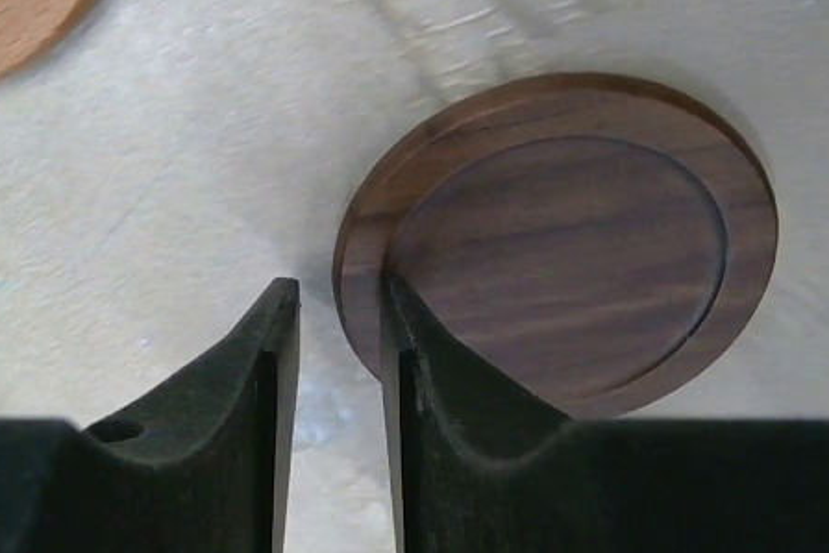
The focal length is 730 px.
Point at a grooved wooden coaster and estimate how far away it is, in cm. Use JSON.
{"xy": [580, 221], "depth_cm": 13.8}
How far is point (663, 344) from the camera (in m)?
0.154
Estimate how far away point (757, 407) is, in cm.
17.8
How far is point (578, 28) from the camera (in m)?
0.127
